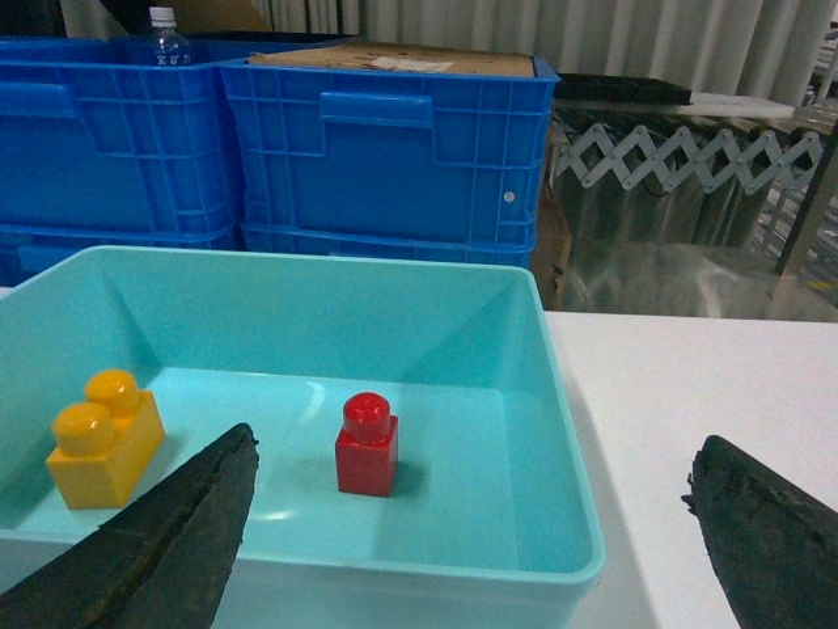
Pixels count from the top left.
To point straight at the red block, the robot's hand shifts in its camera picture down.
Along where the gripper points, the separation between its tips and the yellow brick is 13.0cm.
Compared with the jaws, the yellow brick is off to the left.
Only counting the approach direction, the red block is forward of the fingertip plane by 13.9cm.
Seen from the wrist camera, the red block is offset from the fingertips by 4.4cm left.
